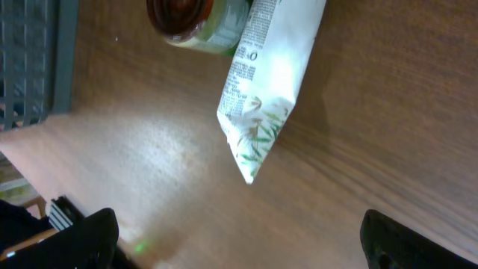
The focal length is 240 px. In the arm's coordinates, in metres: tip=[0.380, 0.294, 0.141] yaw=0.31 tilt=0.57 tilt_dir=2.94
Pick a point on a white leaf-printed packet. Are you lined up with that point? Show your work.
White leaf-printed packet: at (276, 44)
Where the gripper would land: (316, 149)
Error right in the image ≈ -0.024 m
Error up in the image ≈ 0.086 m
Image right, in the arm's axes = (cos(yaw), sin(yaw)) = (cos(0.31), sin(0.31)) = (0.952, 0.305)
Image up, in the arm's axes = (-sin(yaw), cos(yaw)) = (-0.305, 0.952)
Move = error right · image right + error up · image up = -0.024 · (0.952, 0.305) + 0.086 · (-0.305, 0.952) = (-0.049, 0.075) m
Target = tip + move = (0.380, 0.294) + (-0.049, 0.075) = (0.331, 0.369) m
Length of the move = √((-0.049)² + 0.075²) = 0.090 m
Lined up (within 0.02 m)? 0.090 ≥ 0.02, so no
